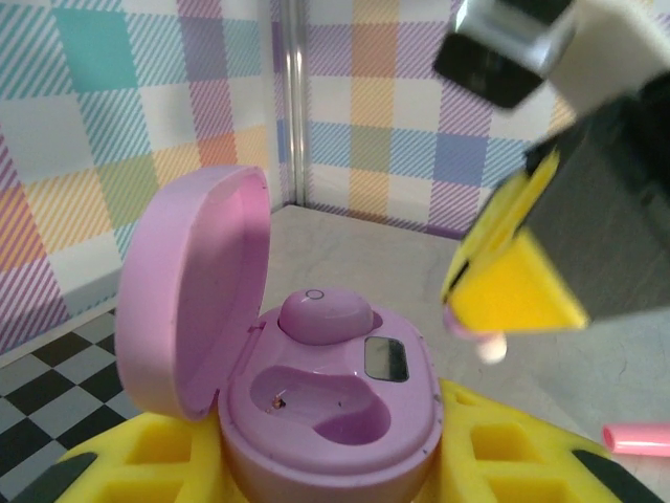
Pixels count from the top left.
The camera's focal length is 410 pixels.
Estimate how far from the lens the case seen at (330, 419) is. Report lengths in inches.
=> Somewhere near 2.8 inches.
need distance the spot at pixel (294, 430) to the case seen at (330, 419)
Report lengths in inches.
=> approx 0.4 inches
Looking at this photo, what's the depth of the spot at pixel (482, 212), in inches?
=> Around 7.4 inches.
